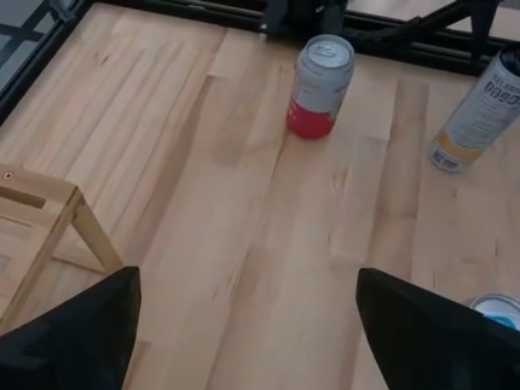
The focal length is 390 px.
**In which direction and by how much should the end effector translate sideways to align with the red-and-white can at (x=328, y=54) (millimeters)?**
Estimate: 110 millimeters right.

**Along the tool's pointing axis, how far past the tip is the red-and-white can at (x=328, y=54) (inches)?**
Around 15.1 inches forward.

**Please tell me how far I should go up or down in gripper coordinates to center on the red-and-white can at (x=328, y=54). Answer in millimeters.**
Shift 82 millimeters up.

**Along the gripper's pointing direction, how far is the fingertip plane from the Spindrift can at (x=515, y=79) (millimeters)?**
The Spindrift can at (x=515, y=79) is 310 millimeters ahead.

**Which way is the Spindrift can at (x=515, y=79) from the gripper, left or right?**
Right for the Spindrift can at (x=515, y=79).

